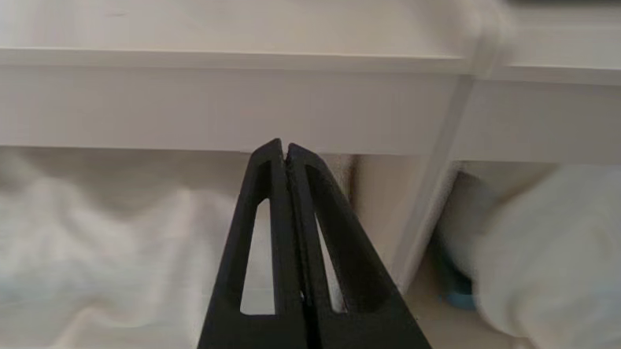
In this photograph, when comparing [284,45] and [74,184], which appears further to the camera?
[74,184]

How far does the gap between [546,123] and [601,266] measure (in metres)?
0.381

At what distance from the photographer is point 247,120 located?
0.423 meters

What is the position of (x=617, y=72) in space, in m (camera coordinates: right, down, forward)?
(0.225, -0.076, 0.415)

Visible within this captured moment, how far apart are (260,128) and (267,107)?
2.4cm

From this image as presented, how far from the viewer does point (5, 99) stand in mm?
389

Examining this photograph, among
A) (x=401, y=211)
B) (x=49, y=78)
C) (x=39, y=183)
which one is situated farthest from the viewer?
(x=39, y=183)

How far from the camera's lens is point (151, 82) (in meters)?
0.388

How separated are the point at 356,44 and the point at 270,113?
8.6 centimetres

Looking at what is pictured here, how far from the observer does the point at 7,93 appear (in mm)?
384

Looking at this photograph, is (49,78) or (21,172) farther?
(21,172)

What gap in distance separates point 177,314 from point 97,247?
0.142m

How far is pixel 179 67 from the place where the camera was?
38.2 cm

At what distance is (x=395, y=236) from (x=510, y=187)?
211 mm

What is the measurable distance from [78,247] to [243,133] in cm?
36.6

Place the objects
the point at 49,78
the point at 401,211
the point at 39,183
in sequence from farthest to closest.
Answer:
the point at 39,183, the point at 401,211, the point at 49,78

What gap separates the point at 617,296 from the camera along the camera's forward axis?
766 millimetres

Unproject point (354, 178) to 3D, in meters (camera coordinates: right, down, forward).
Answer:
(0.058, 0.004, 0.725)

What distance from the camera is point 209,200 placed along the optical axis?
2.115 feet

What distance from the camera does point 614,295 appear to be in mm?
765

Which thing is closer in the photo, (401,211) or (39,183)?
(401,211)

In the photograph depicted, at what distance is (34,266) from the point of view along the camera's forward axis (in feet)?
2.201

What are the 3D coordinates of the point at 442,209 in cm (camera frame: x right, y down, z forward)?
(20.9, 5.6, 86.5)
